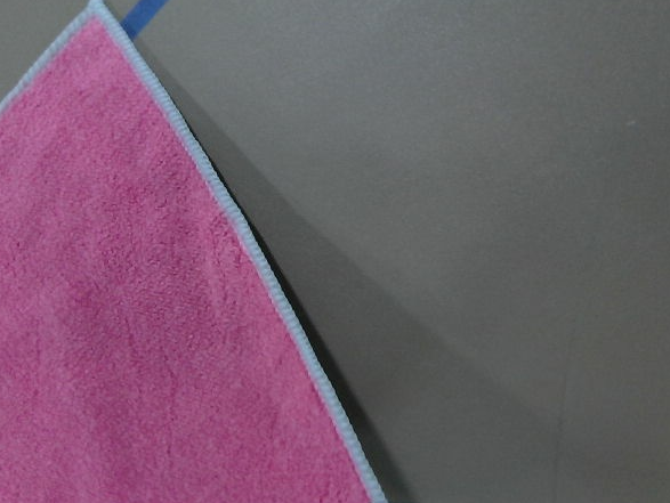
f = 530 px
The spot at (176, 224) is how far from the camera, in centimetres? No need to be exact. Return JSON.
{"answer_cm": 22}
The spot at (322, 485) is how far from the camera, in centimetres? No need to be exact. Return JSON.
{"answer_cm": 20}
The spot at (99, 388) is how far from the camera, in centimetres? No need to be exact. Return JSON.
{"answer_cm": 23}
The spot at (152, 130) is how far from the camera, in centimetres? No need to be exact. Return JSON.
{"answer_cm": 22}
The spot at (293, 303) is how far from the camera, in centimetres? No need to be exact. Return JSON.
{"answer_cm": 21}
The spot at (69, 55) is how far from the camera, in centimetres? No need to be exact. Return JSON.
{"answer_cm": 24}
